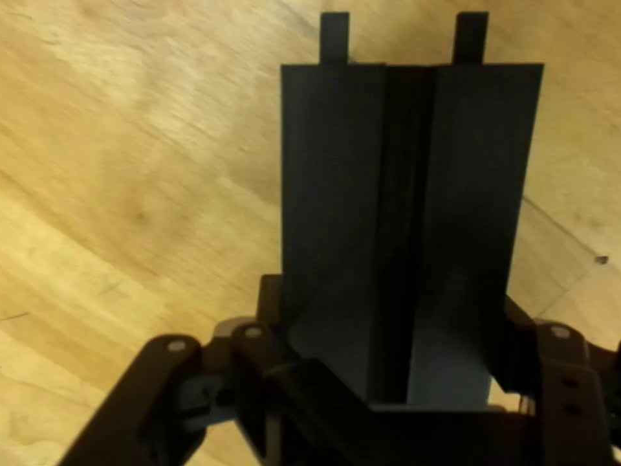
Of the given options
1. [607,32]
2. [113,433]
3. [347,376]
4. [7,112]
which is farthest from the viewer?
[7,112]

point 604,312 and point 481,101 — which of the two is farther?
point 604,312

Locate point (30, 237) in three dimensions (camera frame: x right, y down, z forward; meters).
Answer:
(-0.146, 0.003, 0.241)

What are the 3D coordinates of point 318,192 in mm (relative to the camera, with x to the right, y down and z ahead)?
(2, -10, 121)

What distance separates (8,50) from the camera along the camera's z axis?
0.689 ft

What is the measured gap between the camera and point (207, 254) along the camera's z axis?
0.797ft

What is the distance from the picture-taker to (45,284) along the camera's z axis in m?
0.25

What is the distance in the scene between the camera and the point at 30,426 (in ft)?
0.94

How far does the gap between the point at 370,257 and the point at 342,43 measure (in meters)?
0.06

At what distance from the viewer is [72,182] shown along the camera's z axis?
0.758ft

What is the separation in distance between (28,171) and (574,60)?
0.25 metres

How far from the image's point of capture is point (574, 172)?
0.22 m

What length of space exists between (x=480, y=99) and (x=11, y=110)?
0.21 m

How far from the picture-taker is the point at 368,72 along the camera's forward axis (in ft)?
0.36

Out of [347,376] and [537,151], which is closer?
[347,376]

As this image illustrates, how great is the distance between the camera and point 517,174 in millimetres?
121

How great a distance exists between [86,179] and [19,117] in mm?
41

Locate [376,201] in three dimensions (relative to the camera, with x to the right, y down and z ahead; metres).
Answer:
(0.017, -0.008, 0.122)

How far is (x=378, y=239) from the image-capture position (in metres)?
0.13

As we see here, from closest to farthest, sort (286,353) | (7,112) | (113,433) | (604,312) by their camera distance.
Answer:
(113,433) → (286,353) → (7,112) → (604,312)

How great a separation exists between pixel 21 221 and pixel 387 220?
19.8cm

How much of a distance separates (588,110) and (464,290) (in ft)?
0.42

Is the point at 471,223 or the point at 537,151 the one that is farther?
the point at 537,151
